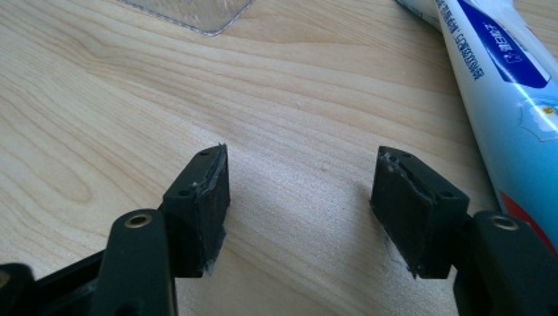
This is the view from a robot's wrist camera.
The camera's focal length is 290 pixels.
**Now find how far the tube located at [511, 99] is from the box located at [198, 15].**
0.149 m.

**Between the point at [227, 46] and the point at [531, 129], how far is it?**
0.131 m.

**Which is nearer in depth, the tube located at [511, 99] or the box located at [198, 15]?**
The tube.

**How far is the point at [119, 163] from where the picture was taken?**
0.116 m.

**Tell me the distance from the camera to the point at [531, 129].**
0.085 m.

**distance from camera to the point at [411, 290]?**
0.093 m.

**How far is the point at [132, 142] from me, looking through this camera?**
0.121 m.

**Next, the distance between the point at [119, 163] and the point at [411, 290].**
0.118 m.

